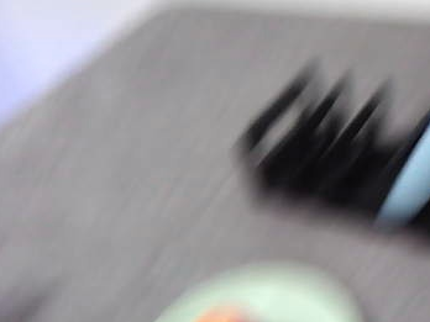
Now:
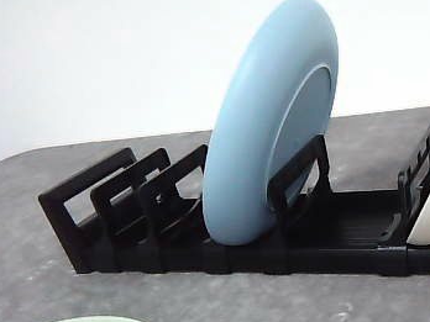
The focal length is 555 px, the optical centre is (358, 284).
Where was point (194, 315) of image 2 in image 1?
[358, 280]
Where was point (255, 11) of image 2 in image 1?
out of view
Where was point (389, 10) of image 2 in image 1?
out of view
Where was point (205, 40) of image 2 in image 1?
out of view
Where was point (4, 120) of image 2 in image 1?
out of view
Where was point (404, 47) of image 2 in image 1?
out of view
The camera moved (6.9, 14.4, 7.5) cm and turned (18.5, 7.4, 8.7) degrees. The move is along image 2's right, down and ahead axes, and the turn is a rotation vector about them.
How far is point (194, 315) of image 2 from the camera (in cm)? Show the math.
Same point in image 1: (358, 280)
Lens distortion: small
Corrected for the turn = (358, 280) rotated by (-18.5, -7.4, -8.7) degrees = (297, 471)
Disparity in y = 471 - 315 = 156 px
Pixels from centre = 471 - 284 = 187 px
Depth = (focal length × move down - pixels from centre × move ahead) / disparity = (555 × 14.4 - 187 × 7.5) / 156 = (7992 - 1402.5) / 156 = 6589.5 / 156 = 42.2 cm
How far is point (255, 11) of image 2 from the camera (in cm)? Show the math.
Same point in image 1: out of view, so can't triangulate
Depth ≈ 75.7 cm
